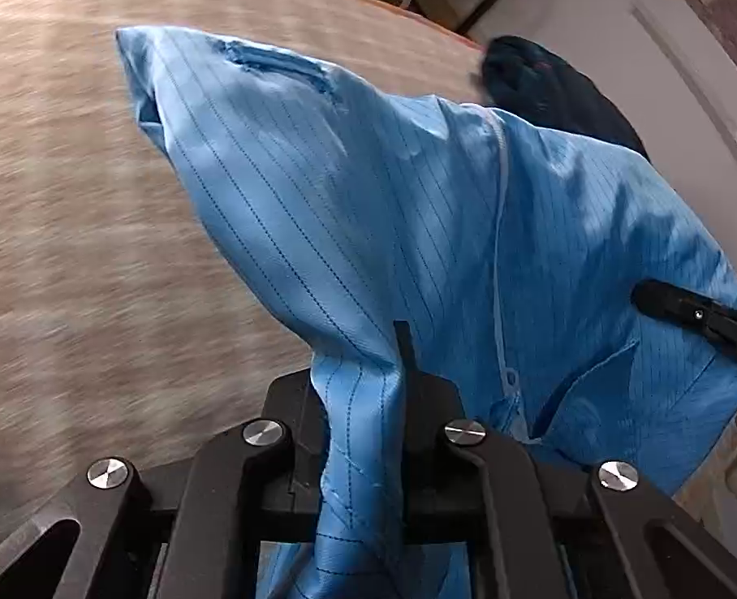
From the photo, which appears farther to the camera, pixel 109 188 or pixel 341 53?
pixel 341 53

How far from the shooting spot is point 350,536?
7.3cm

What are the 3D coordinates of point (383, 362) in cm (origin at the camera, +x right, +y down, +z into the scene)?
(0.3, 1.1, 8.7)

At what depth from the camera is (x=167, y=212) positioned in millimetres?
231

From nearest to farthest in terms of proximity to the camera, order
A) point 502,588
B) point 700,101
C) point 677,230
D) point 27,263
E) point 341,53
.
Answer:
point 502,588
point 27,263
point 677,230
point 341,53
point 700,101

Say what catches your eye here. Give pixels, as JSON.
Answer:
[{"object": "large light-blue pinstriped garment", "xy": [358, 216]}]

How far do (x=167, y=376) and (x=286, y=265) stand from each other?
0.453ft

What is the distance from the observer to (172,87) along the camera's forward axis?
3.94 inches

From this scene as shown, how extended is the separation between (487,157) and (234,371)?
0.145m

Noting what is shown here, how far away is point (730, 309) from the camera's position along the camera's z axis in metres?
0.223

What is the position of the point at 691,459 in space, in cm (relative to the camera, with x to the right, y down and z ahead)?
(18.5, 10.2, 23.6)

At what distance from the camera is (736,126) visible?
0.910m

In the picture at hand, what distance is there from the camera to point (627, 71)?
1123mm

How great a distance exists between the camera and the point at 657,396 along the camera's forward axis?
24.3 cm

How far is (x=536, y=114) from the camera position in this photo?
466 millimetres

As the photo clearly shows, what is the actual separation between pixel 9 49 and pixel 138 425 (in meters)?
0.220

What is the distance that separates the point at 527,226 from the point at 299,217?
5.30 inches

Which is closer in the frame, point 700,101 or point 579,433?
point 579,433
